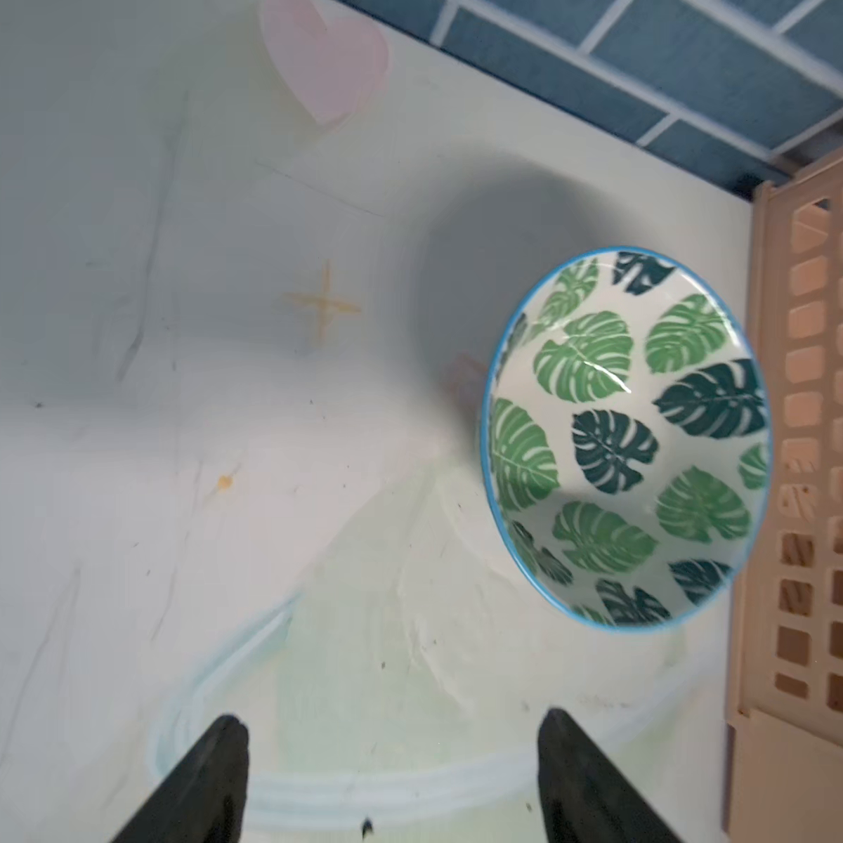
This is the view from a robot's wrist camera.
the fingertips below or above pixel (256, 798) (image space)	above
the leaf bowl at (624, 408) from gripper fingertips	6.5 in
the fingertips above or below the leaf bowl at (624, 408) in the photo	below
